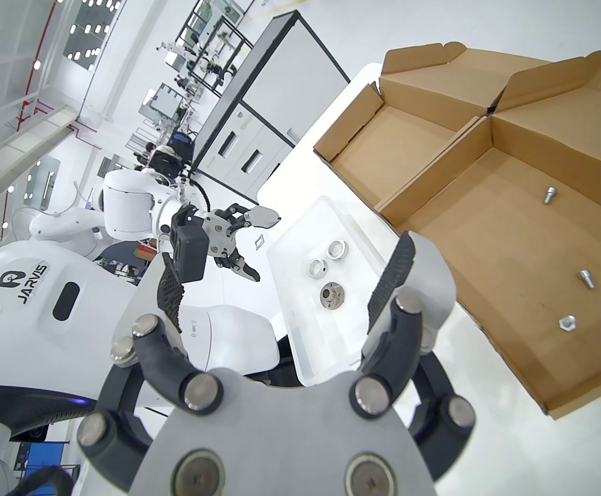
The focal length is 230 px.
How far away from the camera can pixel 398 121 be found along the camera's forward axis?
0.510 m

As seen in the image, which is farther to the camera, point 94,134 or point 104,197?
point 94,134

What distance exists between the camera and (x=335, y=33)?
8.470 ft

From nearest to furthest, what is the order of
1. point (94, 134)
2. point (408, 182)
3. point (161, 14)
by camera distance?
1. point (408, 182)
2. point (161, 14)
3. point (94, 134)

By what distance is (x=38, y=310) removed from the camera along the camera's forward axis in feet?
0.980

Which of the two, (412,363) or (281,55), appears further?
(281,55)

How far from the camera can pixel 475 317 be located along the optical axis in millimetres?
283

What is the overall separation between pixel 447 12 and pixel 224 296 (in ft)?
9.987

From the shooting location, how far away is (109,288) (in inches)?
16.32

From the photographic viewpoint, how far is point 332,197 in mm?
591

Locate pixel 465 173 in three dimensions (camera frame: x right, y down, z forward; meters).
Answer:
(0.306, -0.116, 0.361)

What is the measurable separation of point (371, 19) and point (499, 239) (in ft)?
9.661

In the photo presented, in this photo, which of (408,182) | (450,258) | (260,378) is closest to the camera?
(450,258)

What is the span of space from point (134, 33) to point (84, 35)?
43.81 inches

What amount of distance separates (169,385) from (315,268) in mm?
479

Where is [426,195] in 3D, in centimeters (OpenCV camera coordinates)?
(24.5, -8.0, 38.2)

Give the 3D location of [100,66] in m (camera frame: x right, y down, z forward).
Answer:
(-4.005, -3.799, 4.562)

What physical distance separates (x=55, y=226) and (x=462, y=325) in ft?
2.496

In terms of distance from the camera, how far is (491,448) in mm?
225

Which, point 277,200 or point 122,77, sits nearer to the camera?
point 277,200

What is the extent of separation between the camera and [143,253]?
462.6cm

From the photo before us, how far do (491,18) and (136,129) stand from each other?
6.466m

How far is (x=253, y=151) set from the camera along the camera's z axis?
109.5 cm
